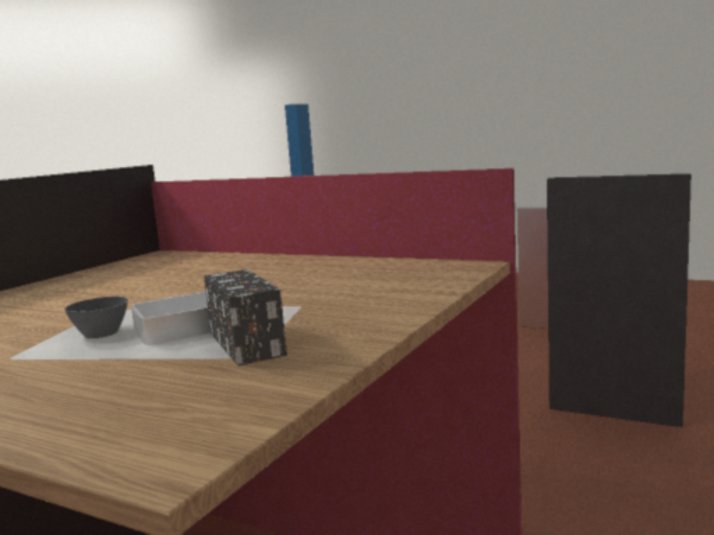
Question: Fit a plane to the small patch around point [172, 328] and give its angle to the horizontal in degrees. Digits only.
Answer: 90

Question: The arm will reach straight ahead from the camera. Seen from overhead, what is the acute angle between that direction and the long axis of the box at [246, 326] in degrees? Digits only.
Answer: 24

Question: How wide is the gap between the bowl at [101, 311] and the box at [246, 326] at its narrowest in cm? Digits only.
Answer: 16.5

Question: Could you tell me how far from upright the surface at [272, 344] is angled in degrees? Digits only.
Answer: 0

